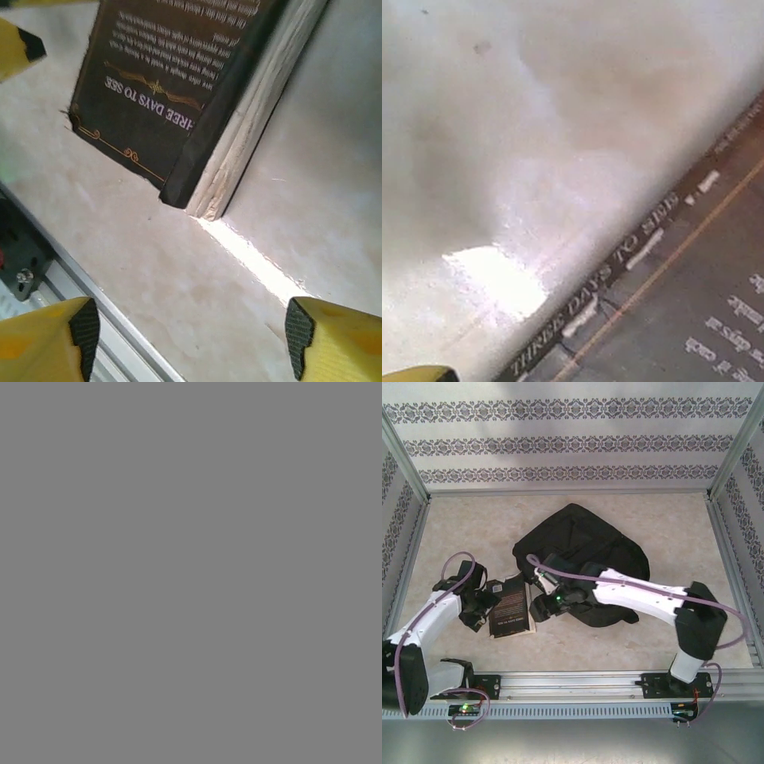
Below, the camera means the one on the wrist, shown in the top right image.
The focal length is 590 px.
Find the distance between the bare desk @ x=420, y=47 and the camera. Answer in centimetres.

Approximately 10.4 cm.

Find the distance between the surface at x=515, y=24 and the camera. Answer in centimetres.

Approximately 10.3 cm.

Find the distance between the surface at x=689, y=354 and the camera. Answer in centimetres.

Approximately 12.5 cm.

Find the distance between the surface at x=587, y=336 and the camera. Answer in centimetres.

Approximately 12.3 cm.

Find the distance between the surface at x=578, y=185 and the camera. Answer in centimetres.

Approximately 11.6 cm.

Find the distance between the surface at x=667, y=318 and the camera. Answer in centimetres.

Approximately 12.1 cm.

